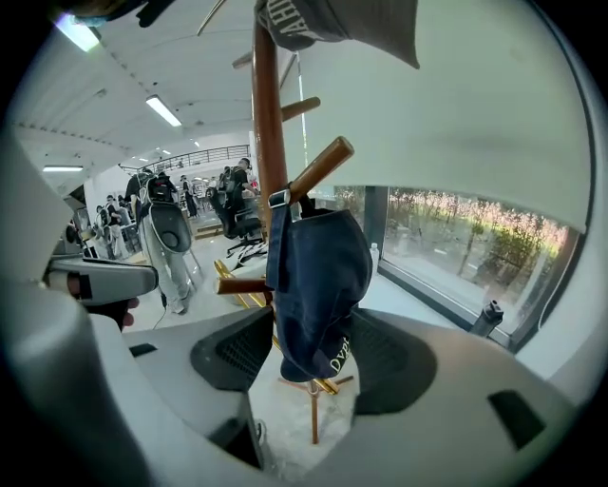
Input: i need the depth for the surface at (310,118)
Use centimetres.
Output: 109.1
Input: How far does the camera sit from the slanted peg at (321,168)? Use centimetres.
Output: 10.5
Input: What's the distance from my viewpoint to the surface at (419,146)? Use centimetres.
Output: 40.4
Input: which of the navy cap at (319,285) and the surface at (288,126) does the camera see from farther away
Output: surface at (288,126)
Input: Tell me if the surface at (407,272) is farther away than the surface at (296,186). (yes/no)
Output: Yes
